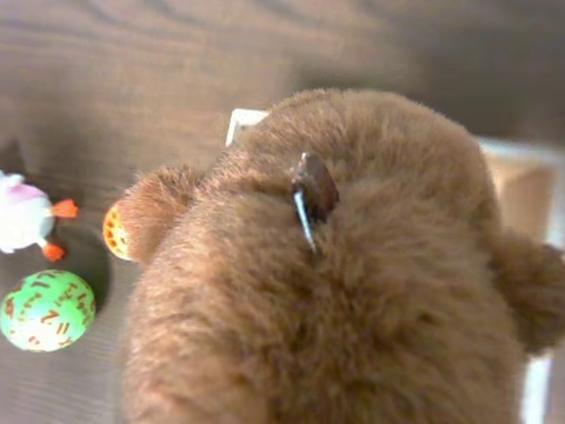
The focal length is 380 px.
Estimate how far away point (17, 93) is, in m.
0.38
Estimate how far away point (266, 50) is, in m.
0.34
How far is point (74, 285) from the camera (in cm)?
32.0
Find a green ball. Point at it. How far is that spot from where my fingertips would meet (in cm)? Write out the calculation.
Where the fingertips would meet: pixel (305, 350), depth ≈ 9.5 cm
Green ball: pixel (46, 313), depth ≈ 29.5 cm
Forward = object depth - fingertip depth = 29.5 - 9.5 = 20.0 cm
Right of the fingertips ≈ -20.3 cm
Down from the fingertips ≈ 4.6 cm
Straight-line distance = sqrt(forward^2 + right^2 + down^2) = sqrt(20.0^2 + (-20.3)^2 + 4.6^2) = 28.9 cm
